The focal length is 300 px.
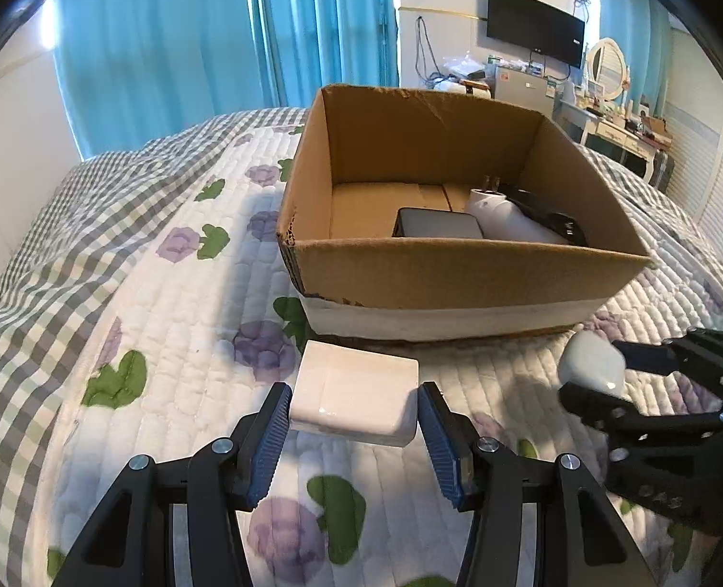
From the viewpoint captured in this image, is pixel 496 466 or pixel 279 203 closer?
pixel 496 466

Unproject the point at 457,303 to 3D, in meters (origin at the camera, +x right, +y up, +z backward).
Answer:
(0.046, -0.004, -0.138)

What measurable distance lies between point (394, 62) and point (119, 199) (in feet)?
6.582

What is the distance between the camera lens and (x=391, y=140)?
24.0 cm

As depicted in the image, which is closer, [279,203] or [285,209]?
[285,209]

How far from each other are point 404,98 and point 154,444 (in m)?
0.289

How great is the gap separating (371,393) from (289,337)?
0.091 meters

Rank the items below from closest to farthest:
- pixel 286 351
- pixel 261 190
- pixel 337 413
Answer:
pixel 337 413
pixel 286 351
pixel 261 190

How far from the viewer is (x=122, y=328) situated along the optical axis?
0.399ft

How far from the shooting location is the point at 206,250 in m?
0.199

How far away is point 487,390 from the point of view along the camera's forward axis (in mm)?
165

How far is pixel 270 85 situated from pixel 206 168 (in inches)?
72.90

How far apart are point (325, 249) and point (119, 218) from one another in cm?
19.5

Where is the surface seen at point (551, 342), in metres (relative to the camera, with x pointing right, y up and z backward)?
(0.143, -0.034, -0.186)

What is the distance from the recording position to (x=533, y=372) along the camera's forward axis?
0.172 metres

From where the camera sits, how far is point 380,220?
25.0 cm

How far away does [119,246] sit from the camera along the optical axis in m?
0.158

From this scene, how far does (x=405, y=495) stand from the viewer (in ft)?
0.407

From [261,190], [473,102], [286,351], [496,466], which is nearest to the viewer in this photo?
[496,466]

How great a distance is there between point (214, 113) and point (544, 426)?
1.582m

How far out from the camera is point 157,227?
0.205 metres

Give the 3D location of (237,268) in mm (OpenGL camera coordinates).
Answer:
(-89, 19, -200)

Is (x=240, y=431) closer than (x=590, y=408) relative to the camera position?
Yes
